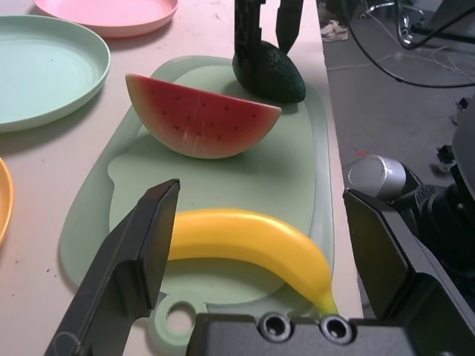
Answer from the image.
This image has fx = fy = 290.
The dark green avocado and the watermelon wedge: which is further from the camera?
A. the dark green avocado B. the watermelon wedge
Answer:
A.
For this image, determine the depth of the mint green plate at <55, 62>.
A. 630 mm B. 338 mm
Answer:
B.
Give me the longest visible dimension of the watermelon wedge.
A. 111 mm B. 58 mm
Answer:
A.
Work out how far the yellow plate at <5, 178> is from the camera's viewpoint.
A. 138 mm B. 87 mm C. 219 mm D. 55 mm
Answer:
C.
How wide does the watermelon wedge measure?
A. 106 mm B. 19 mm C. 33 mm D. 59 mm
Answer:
D.
